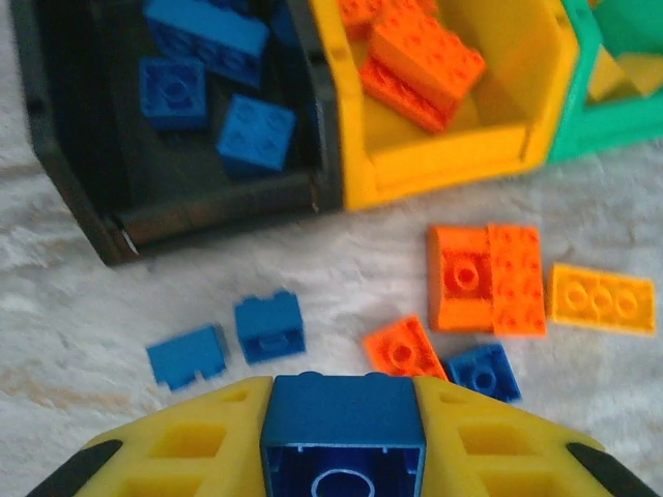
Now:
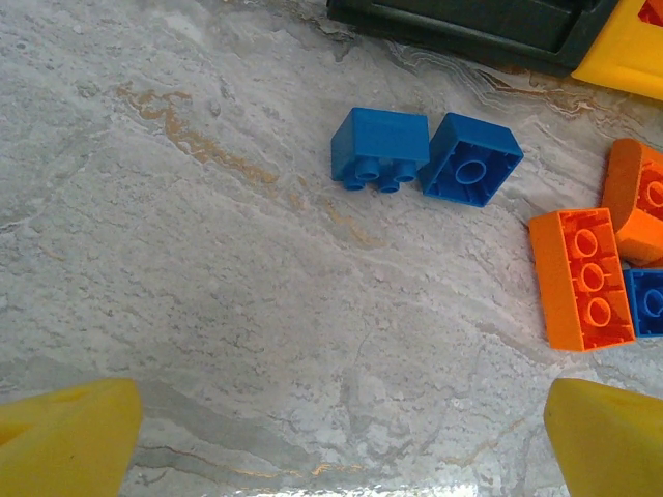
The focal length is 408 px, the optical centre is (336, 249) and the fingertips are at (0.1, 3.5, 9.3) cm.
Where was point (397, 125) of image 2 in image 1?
[185, 352]
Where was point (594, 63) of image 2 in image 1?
[354, 197]
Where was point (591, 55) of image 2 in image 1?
[347, 193]
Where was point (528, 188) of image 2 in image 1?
[357, 305]
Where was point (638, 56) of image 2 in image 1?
[393, 175]
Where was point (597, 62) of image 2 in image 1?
[356, 195]
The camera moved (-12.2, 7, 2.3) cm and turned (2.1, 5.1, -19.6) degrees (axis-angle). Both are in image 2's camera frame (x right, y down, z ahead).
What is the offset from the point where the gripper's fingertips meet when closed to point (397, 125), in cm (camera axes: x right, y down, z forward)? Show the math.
Match in image 1: (185, 352)
Lens distortion: small
With the camera's turn undone = (185, 352) rotated by (-2.1, -5.1, 19.6) degrees = (111, 306)
Disparity in x = 111 - 397 = -286 px
Pixels from centre = 111 - 336 = -225 px
Depth = (focal length * move right - pixels from centre * move ahead) / disparity = (408 * (-12.2) - (-225) * 2.3) / (-286) = (-4977.6 - (-517.5)) / (-286) = -4460.1 / (-286) = 15.6 cm
Right of the camera = (x - centre x) * depth / focal length = (397 - 336) * 15.6 / 408 = 2.3 cm
Down from the camera = (y - centre y) * depth / focal length = (125 - 249) * 15.6 / 408 = -4.7 cm
Offset = (right, down, depth) - fingertips = (2.3, -4.7, 15.6) - (0.1, 3.5, 9.3) = (2.2, -8.2, 6.3) cm
Between the fingers? no
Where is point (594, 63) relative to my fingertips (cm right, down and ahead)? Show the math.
Match in image 1: (354, 197)
Lens distortion: small
With the camera's turn undone = (354, 197) rotated by (-2.1, -5.1, 19.6) degrees = (332, 215)
Disparity in x = 332 - 594 = -262 px
Pixels from centre = 332 - 336 = -4 px
Depth = (focal length * move right - pixels from centre * move ahead) / disparity = (408 * (-12.2) - (-4) * 2.3) / (-262) = (-4977.6 - (-9.2)) / (-262) = -4968.4 / (-262) = 19.0 cm
Right of the camera ~ 12.2 cm
Down from the camera ~ -8.8 cm
Offset = (right, down, depth) - fingertips = (12.2, -8.8, 19.0) - (0.1, 3.5, 9.3) = (12.1, -12.3, 9.7) cm
Between the fingers? no
